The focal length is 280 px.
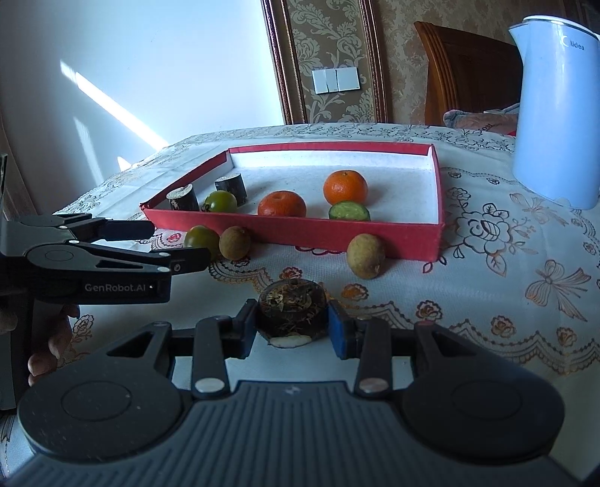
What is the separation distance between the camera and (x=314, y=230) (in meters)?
0.216

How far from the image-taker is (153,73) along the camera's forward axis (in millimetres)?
792

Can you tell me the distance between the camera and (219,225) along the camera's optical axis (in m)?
0.258

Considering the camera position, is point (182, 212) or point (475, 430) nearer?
point (475, 430)

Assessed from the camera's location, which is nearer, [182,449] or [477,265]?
[182,449]

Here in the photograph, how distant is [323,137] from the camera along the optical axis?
20.22 inches

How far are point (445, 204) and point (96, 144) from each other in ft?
3.816

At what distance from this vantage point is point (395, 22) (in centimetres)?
83.2

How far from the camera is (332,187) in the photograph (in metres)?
0.262

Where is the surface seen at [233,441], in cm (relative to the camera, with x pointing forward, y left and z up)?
(4.0, 1.1, -3.7)

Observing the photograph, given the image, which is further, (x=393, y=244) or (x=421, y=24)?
(x=421, y=24)

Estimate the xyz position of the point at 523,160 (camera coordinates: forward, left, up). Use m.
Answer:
(0.256, -0.297, 0.099)

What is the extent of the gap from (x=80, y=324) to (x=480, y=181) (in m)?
0.453

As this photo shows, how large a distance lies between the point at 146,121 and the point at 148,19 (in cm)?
41.3

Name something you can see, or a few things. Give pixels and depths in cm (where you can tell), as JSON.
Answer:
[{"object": "patterned tablecloth", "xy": [506, 270], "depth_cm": 16.5}, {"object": "dark brown water chestnut", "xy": [293, 306]}]

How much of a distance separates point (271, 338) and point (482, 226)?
20.9 cm

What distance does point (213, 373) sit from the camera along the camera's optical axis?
61 mm

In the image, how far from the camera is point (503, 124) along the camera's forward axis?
0.759 metres
